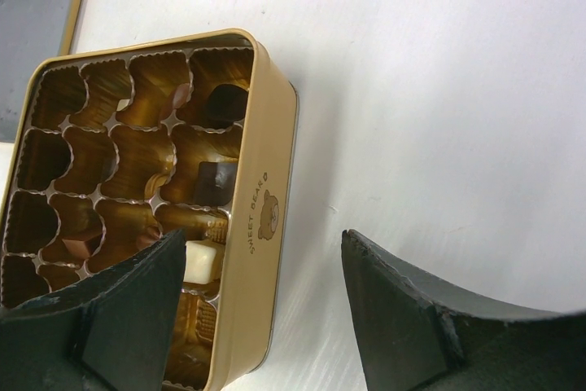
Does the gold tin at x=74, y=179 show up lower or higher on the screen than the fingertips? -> higher
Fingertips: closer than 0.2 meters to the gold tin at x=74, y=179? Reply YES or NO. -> YES
